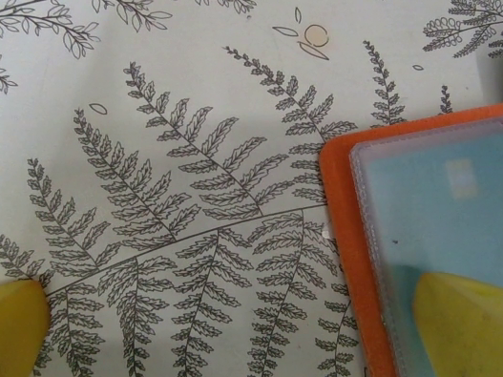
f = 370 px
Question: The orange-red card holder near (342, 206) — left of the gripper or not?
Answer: no

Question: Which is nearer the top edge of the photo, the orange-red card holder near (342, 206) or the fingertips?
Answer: the orange-red card holder near (342, 206)

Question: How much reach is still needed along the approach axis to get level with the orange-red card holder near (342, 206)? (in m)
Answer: 0.018

